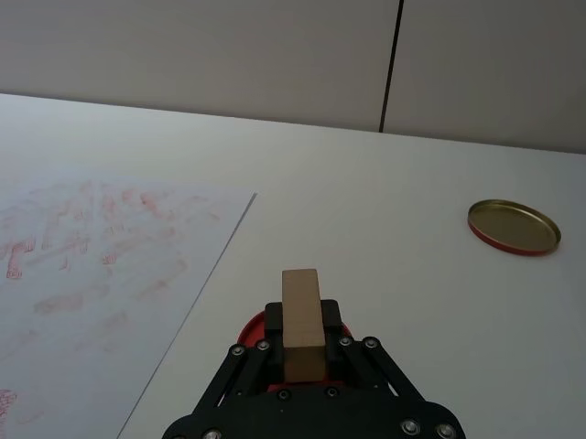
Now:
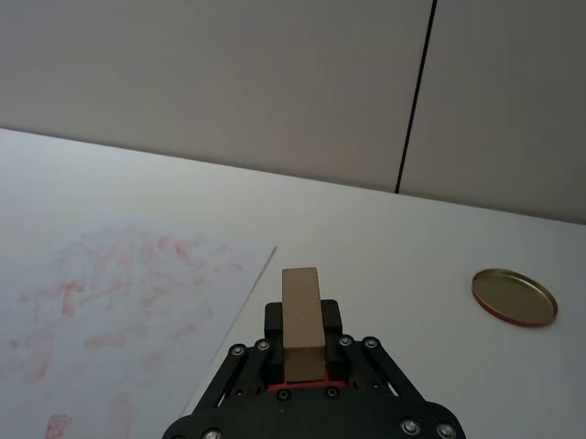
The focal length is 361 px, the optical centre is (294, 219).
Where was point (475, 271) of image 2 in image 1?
[471, 203]
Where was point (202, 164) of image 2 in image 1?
[167, 114]
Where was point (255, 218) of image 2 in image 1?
[229, 164]
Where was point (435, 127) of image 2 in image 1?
[421, 53]
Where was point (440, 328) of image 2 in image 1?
[439, 264]
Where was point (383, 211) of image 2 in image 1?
[368, 151]
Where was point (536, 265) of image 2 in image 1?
[533, 195]
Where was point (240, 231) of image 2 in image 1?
[212, 179]
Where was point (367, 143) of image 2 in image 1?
[347, 77]
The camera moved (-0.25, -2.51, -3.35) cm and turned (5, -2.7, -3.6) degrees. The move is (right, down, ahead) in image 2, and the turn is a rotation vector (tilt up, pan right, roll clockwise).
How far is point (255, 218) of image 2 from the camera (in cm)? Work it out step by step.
Same point in image 1: (229, 164)
Lens distortion: small
Without the rotation = (229, 164) rotated by (-5, 2.7, 3.6) degrees = (250, 193)
Disparity in y = 193 - 218 = -25 px
Pixels from centre = 193 - 219 = -26 px
Depth = (focal length * move down - pixels from centre * move ahead) / disparity = (361 * (-2.51) - (-26) * (-3.35)) / (-25) = (-906.11 - 87.1) / (-25) = -993.21 / (-25) = 39.7 cm
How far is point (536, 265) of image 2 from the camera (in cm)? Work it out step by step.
Same point in image 1: (533, 195)
Lens distortion: small
Without the rotation = (533, 195) rotated by (-5, 2.7, 3.6) degrees = (558, 242)
Disparity in y = 242 - 265 = -23 px
Pixels from centre = 242 - 219 = 23 px
Depth = (focal length * move down - pixels from centre * move ahead) / disparity = (361 * (-2.51) - 23 * (-3.35)) / (-23) = (-906.11 - (-77.05)) / (-23) = -829.06 / (-23) = 36.0 cm
